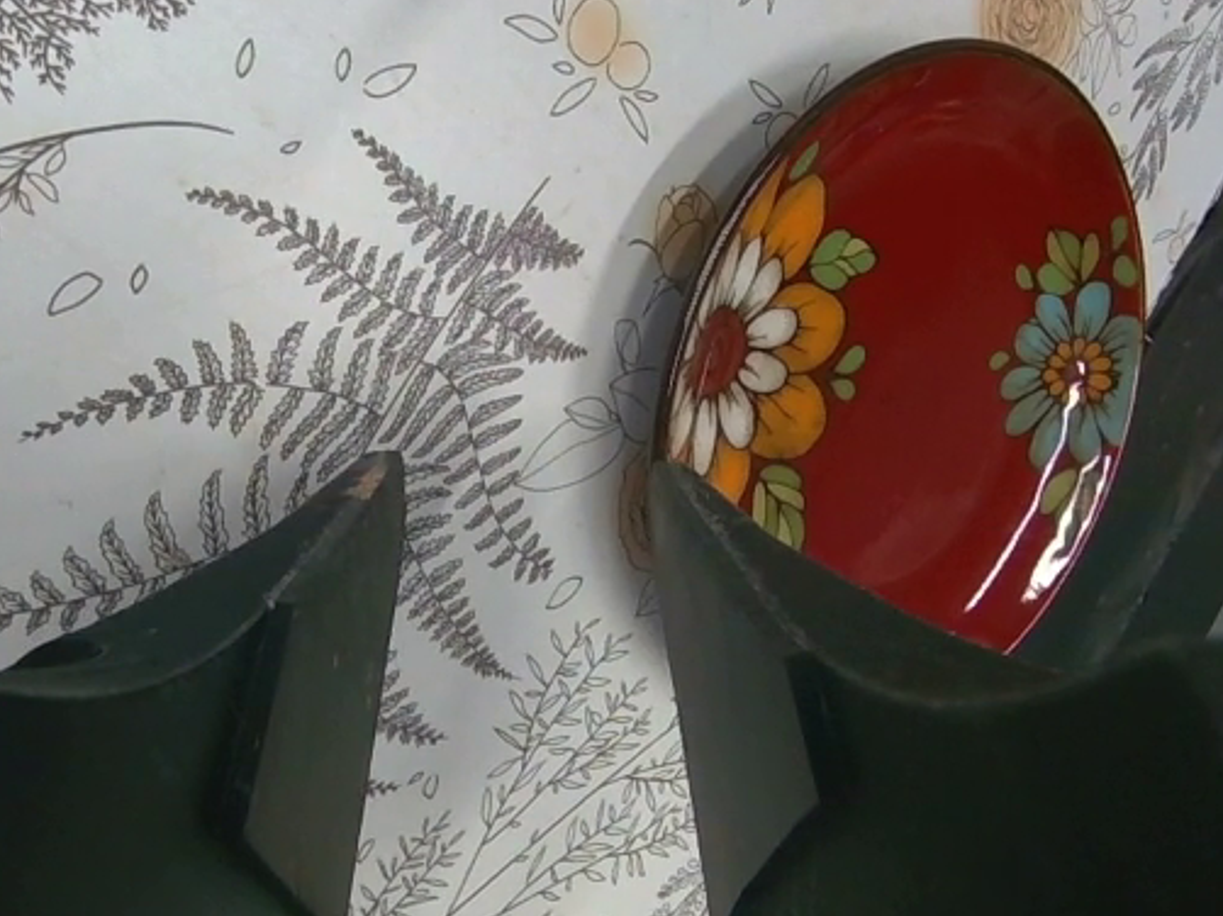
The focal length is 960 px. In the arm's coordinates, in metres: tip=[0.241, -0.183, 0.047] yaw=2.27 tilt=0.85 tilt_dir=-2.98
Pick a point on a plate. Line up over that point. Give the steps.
Plate: pixel (902, 373)
Spot straight below the gripper: (443, 436)
Gap right in the image ≈ 0.113 m
Gap up in the image ≈ 0.003 m
Image right, in the arm's axes = (cos(yaw), sin(yaw)) = (cos(2.27), sin(2.27)) = (-0.644, 0.765)
Image up, in the arm's axes = (-sin(yaw), cos(yaw)) = (-0.765, -0.644)
Move = gap right × image right + gap up × image up = 0.113 × (-0.644, 0.765) + 0.003 × (-0.765, -0.644) = (-0.075, 0.085) m
Target = tip + move = (0.241, -0.183) + (-0.075, 0.085) = (0.166, -0.098) m
Length of the move = √((-0.075)² + 0.085²) = 0.113 m
Already lined up (within 0.02 m)? 0.113 ≥ 0.02, so no
